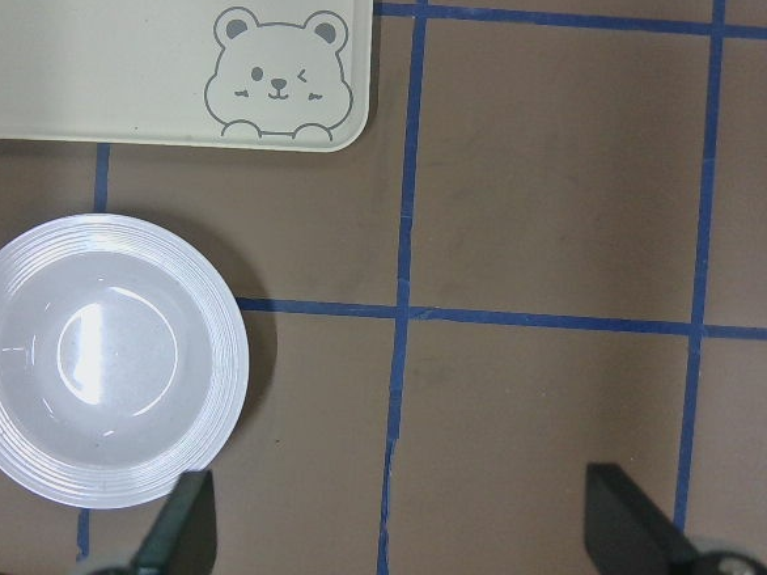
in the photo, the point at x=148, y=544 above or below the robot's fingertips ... below
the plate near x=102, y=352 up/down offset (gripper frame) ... down 5 centimetres
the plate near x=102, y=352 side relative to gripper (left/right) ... left
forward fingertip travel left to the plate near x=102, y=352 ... 32 centimetres
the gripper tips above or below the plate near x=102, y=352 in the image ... below
